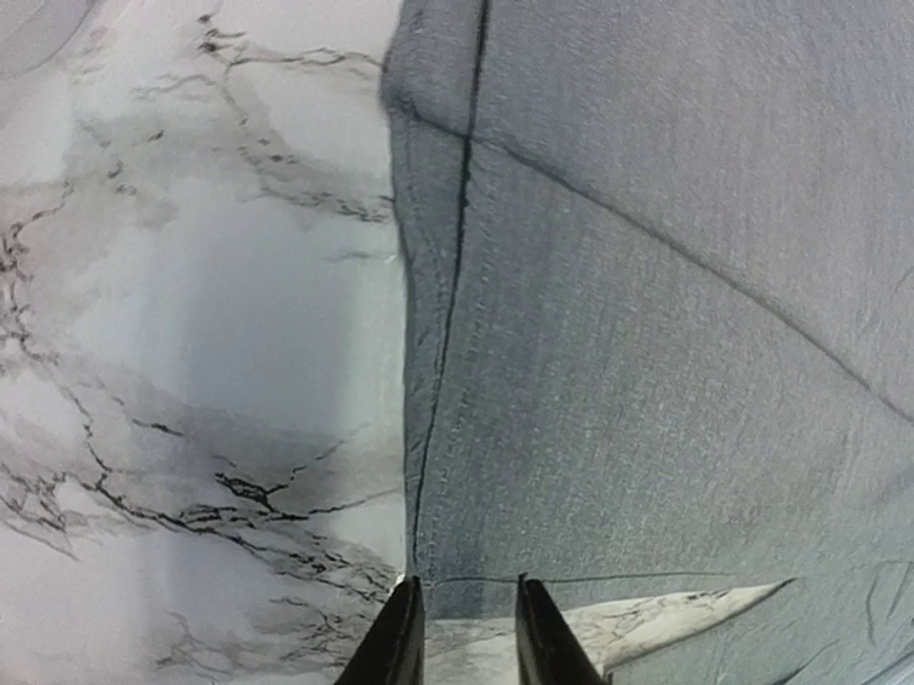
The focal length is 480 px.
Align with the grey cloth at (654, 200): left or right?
Right!
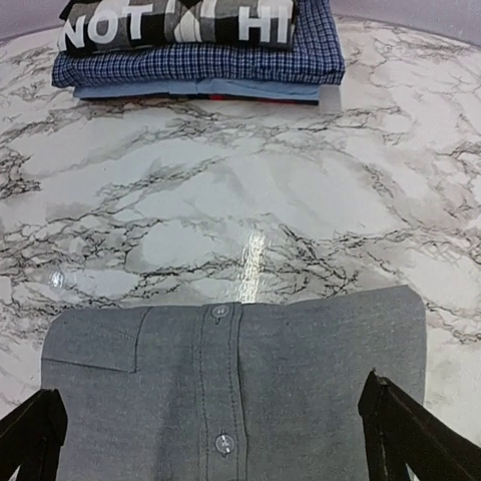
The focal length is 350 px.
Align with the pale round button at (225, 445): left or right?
Right!
